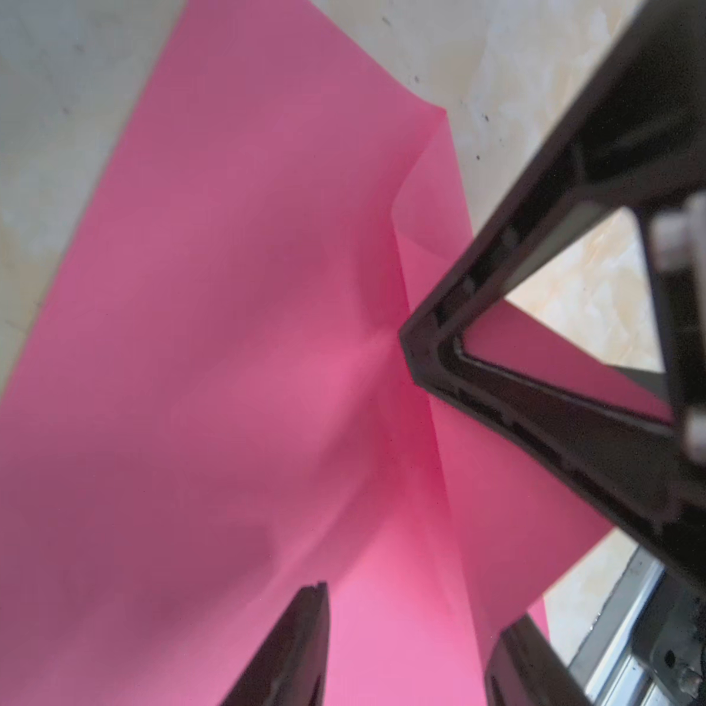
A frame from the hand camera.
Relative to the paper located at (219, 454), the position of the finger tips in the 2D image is lower.
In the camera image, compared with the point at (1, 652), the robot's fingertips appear higher.
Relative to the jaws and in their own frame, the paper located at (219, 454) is 1.7 inches to the left, 1.0 inches up and 0.7 inches forward.
